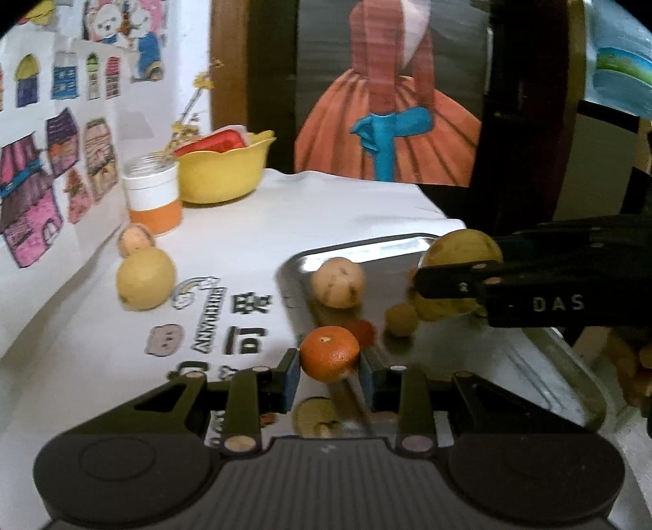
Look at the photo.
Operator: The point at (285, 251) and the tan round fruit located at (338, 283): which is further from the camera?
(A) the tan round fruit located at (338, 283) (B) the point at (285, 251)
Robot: (B) the point at (285, 251)
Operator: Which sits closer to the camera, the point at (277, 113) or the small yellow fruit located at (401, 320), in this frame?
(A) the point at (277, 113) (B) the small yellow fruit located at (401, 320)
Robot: (B) the small yellow fruit located at (401, 320)
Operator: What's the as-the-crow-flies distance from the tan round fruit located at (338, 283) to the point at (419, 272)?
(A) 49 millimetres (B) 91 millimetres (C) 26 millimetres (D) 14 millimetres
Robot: (B) 91 millimetres
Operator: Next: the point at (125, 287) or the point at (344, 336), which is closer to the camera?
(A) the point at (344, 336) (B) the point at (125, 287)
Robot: (A) the point at (344, 336)
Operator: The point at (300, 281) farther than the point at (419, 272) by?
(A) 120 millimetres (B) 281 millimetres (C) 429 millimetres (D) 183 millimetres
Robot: (A) 120 millimetres
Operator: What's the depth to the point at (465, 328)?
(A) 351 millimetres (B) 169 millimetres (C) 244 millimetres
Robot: (C) 244 millimetres
